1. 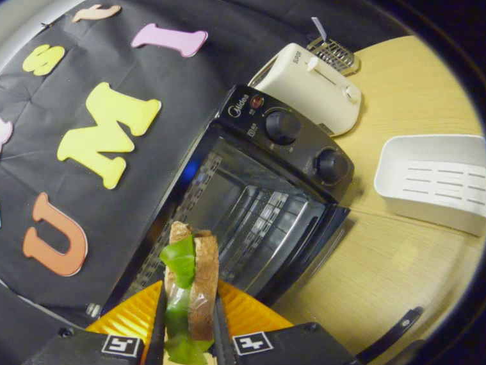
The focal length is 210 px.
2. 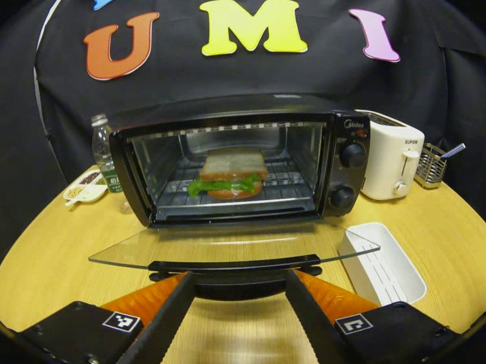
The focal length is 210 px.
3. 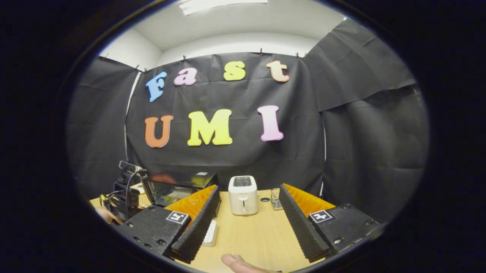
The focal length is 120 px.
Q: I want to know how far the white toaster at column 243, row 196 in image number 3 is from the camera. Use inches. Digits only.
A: 18.1
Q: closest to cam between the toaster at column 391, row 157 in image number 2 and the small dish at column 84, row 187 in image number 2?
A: toaster
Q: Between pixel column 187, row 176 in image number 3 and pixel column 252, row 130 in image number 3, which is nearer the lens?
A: pixel column 187, row 176 in image number 3
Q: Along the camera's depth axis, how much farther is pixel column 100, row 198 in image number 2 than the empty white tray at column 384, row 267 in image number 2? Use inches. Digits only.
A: 8.6
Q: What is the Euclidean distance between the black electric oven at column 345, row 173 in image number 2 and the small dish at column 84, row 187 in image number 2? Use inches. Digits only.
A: 24.1
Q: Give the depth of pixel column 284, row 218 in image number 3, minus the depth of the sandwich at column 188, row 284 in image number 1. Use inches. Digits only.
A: 11.7
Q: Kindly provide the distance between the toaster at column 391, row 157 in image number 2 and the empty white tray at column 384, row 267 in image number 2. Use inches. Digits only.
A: 8.3
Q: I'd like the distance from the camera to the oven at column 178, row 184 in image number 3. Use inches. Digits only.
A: 16.7
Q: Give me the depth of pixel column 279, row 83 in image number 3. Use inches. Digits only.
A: 35.7
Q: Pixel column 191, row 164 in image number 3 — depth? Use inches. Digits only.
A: 34.5
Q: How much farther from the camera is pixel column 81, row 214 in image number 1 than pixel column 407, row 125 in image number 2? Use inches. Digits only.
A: 8.8
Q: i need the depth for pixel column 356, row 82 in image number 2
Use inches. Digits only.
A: 22.8
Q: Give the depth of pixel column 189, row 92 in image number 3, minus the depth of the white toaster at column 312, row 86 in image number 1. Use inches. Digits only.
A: 25.4
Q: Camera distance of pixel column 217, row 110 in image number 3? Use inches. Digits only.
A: 36.3
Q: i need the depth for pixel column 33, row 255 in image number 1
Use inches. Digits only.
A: 16.7
